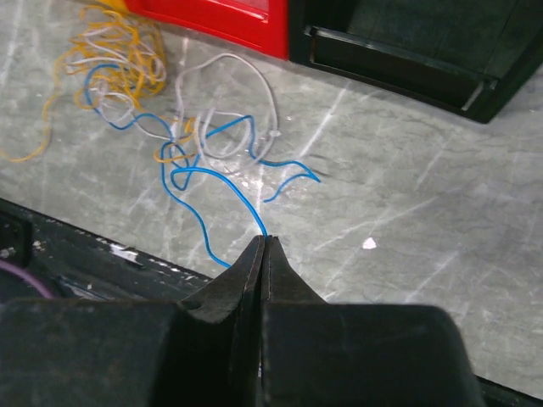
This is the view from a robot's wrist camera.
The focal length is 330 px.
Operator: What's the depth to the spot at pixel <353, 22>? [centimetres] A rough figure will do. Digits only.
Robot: 21
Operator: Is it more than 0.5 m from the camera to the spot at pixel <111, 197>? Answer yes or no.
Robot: no
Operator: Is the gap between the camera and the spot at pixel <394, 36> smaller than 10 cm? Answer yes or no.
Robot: no
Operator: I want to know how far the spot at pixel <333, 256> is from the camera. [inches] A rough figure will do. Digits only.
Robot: 10
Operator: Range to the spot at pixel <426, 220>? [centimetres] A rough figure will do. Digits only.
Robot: 23
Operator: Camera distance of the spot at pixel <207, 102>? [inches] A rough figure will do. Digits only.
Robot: 10
